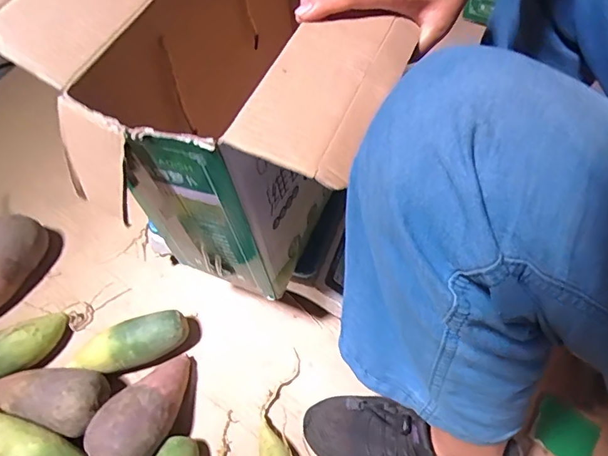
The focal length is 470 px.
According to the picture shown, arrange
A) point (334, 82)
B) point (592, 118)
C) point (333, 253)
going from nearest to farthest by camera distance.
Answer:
point (592, 118)
point (334, 82)
point (333, 253)

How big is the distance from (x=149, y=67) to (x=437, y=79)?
0.298 metres

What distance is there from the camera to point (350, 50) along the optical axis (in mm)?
362

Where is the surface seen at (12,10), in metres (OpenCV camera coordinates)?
(-0.212, -0.158, 0.354)

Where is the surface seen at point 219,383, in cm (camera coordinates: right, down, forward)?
(-10.7, 19.7, 60.4)

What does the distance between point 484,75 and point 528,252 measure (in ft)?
0.273

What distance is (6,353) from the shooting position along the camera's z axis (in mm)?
600

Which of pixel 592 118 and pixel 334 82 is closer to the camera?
pixel 592 118

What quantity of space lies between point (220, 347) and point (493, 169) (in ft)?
1.671

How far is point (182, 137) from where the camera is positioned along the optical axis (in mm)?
318

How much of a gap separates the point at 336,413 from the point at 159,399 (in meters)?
0.202

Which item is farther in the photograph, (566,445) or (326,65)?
(566,445)

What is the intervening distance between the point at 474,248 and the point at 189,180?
233 millimetres

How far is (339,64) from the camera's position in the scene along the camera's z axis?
0.355 meters

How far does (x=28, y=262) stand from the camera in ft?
2.226

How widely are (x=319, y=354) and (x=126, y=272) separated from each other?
30.9cm

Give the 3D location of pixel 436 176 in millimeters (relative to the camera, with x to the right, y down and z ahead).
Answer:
(60, -23, 210)

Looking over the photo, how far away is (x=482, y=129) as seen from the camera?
19.8cm

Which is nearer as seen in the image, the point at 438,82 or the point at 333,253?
the point at 438,82

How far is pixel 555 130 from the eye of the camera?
194 mm

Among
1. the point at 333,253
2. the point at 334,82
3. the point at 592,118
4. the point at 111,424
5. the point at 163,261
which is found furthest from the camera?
the point at 163,261

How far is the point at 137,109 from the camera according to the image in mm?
430

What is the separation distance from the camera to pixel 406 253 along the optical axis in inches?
9.34
